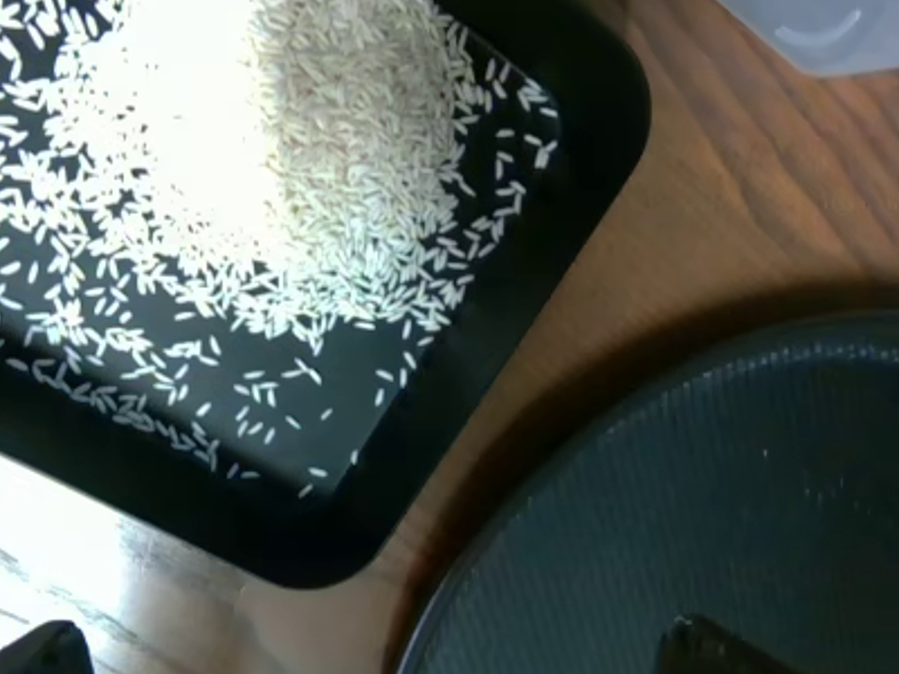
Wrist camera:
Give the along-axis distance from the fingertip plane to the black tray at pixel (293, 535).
13 cm
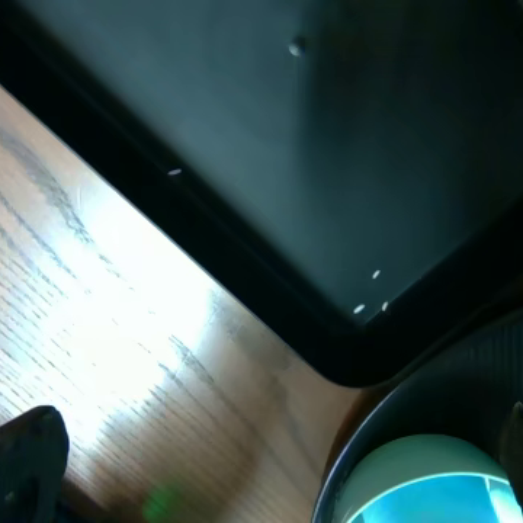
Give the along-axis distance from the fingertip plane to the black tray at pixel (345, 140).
16 cm
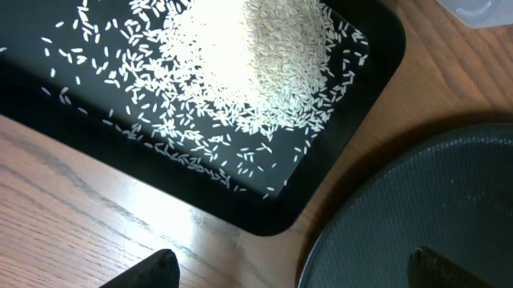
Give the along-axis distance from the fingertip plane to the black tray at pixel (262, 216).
13 cm
